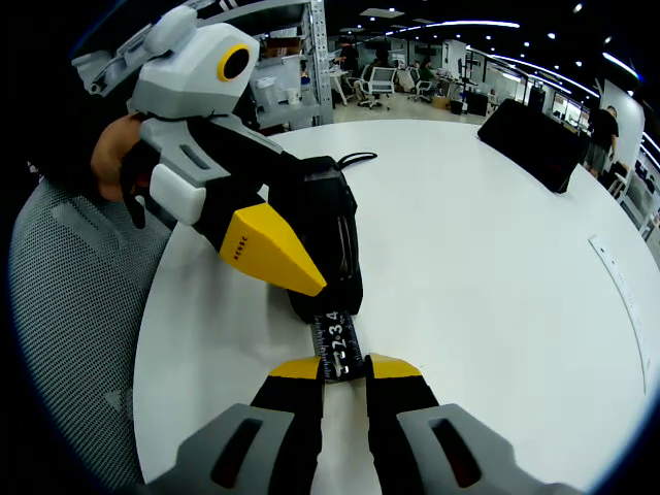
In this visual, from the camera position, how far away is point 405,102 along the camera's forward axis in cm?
340.4

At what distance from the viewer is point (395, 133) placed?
367mm

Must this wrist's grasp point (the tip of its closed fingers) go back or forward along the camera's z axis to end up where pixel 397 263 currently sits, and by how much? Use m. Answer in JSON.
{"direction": "forward", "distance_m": 0.044}

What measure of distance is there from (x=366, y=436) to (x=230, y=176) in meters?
0.158

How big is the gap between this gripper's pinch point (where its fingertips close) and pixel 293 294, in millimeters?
48

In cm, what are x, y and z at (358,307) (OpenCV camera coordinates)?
(1.3, 3.4, 13.3)

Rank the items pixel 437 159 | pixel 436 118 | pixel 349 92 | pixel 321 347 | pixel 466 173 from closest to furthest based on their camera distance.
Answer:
pixel 321 347, pixel 466 173, pixel 437 159, pixel 436 118, pixel 349 92

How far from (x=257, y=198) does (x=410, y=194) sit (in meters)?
0.182

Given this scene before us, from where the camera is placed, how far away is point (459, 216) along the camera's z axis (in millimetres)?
201

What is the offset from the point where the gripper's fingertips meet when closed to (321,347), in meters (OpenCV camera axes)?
(-0.013, -0.010, -0.012)

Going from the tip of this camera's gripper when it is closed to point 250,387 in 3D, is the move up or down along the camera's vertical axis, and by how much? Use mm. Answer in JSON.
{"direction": "down", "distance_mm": 24}

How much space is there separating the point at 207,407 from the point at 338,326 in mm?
111

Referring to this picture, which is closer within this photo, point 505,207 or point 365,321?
point 365,321

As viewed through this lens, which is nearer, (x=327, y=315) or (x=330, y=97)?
(x=327, y=315)

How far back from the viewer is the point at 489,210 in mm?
205

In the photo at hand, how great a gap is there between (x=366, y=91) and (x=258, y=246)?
399.7cm

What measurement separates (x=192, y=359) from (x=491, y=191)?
14.56 inches

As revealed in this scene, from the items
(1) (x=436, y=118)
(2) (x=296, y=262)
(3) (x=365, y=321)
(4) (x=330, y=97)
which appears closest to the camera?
(2) (x=296, y=262)

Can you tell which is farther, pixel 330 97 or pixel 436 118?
pixel 436 118

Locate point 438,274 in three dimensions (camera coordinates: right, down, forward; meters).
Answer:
(0.080, 0.017, 0.159)

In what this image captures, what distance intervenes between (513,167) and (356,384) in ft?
1.387

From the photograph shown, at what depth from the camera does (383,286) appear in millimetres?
157

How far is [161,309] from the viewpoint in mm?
153

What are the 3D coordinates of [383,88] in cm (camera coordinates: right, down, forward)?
(76.8, -278.3, 285.7)

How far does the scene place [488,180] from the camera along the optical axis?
0.810ft

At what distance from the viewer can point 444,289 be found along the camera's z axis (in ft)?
0.490

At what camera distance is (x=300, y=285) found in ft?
0.321
